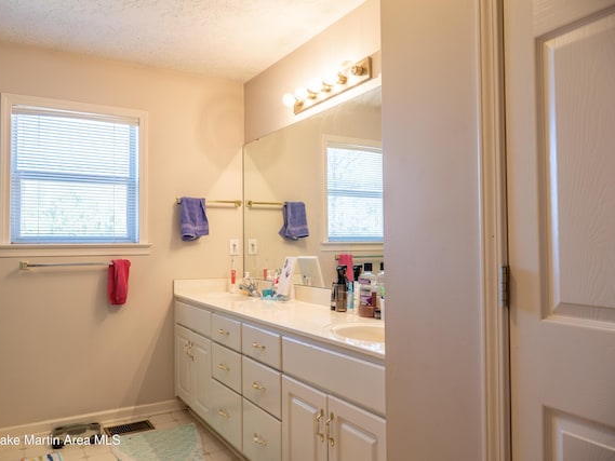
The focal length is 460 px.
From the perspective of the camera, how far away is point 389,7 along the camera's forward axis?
1.32m

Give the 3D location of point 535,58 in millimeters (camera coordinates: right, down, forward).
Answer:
(479, -361, 973)

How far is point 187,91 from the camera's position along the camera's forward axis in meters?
3.29

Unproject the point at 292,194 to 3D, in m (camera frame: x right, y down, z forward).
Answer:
(-0.10, -0.23, 2.97)

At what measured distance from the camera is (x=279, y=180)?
10.2 feet

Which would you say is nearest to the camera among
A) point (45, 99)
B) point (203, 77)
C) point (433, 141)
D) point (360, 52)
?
point (433, 141)

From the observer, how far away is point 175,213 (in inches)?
127

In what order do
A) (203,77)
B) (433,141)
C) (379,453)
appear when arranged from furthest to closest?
(203,77) → (379,453) → (433,141)

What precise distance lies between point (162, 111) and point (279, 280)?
1465mm

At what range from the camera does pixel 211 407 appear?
2.63 metres

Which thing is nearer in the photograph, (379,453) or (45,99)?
(379,453)

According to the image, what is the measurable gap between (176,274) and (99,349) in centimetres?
69

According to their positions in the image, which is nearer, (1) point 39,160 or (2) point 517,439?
(2) point 517,439

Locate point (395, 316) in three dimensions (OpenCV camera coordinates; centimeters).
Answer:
(25, 24, 130)

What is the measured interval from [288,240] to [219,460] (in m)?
1.34

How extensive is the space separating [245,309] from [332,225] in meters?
0.67

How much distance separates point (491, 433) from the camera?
1020 mm

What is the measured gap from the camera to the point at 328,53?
2641mm

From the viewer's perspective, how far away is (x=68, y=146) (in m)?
2.93

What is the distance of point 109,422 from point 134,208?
1416mm

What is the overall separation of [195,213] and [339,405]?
2008mm

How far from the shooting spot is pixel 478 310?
1.06 metres

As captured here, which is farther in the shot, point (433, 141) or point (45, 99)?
point (45, 99)
